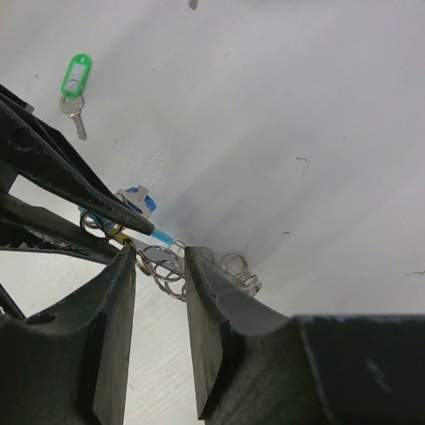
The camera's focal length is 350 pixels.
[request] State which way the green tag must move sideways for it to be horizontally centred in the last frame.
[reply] right
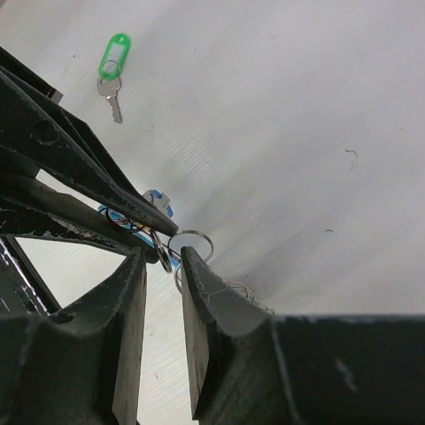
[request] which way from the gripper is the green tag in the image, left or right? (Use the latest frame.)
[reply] left
